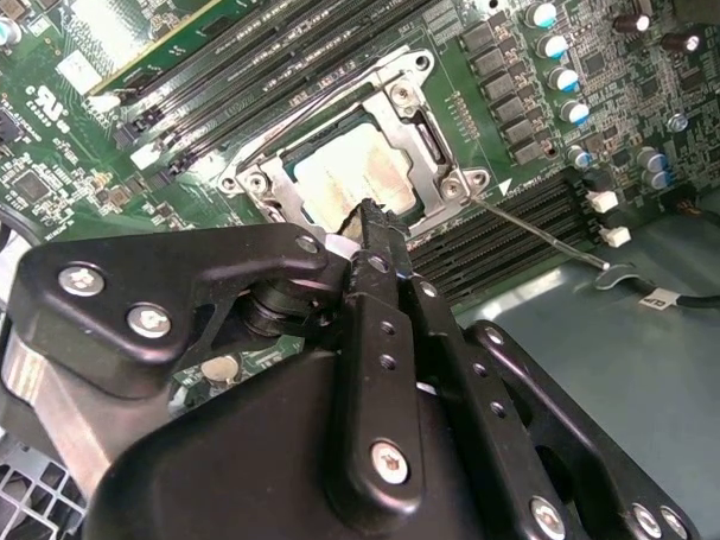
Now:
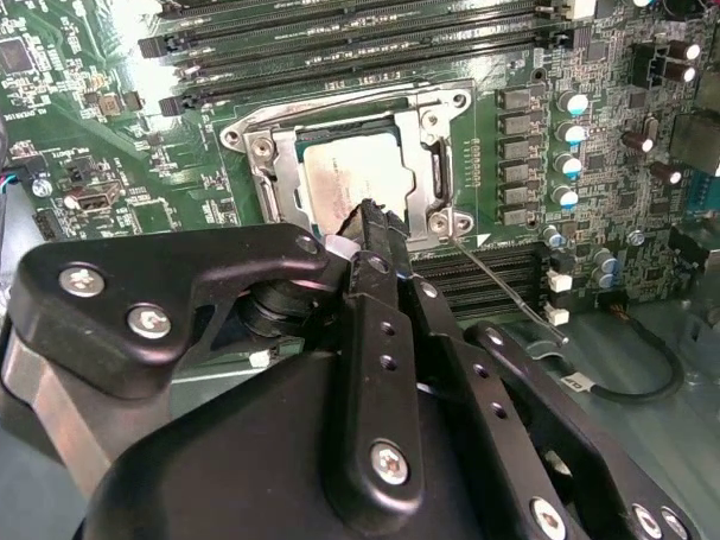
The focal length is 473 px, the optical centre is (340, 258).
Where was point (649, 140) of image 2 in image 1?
[643, 17]
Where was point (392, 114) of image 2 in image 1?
[360, 104]
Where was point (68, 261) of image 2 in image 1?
on the gripper
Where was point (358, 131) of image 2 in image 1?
[336, 132]
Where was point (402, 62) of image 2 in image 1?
[350, 51]
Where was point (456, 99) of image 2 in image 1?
[418, 63]
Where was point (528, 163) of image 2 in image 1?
[519, 94]
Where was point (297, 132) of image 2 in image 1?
[281, 156]
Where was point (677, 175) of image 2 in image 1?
[694, 39]
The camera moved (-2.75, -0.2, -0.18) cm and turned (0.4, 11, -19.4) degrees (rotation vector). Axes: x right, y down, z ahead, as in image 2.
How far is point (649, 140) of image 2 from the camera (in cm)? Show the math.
Same point in image 1: (643, 17)
Lens distortion: small
Corrected for the turn = (643, 17) rotated by (-0.4, -11, 19.4) degrees = (581, 134)
Disparity in x = 581 − 649 = -68 px
Pixels from centre = 581 − 340 = 241 px
Depth = (focal length × move right − pixels from centre × move ahead) ÷ disparity = (473 × (-2.75) − 241 × (-0.18)) ÷ (-68) = (-1300.75 − (-43.38)) ÷ (-68) = -1257.37 ÷ (-68) = 18.5 cm
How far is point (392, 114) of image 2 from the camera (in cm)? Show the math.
Same point in image 1: (360, 104)
Lens distortion: small
Corrected for the turn = (360, 104) rotated by (-0.4, -11, 19.4) degrees = (320, 108)
Disparity in x = 320 − 392 = -72 px
Pixels from centre = 320 − 340 = -20 px
Depth = (focal length × move right − pixels from centre × move ahead) ÷ disparity = (473 × (-2.75) − (-20) × (-0.18)) ÷ (-72) = (-1300.75 − 3.6) ÷ (-72) = -1304.35 ÷ (-72) = 18.1 cm
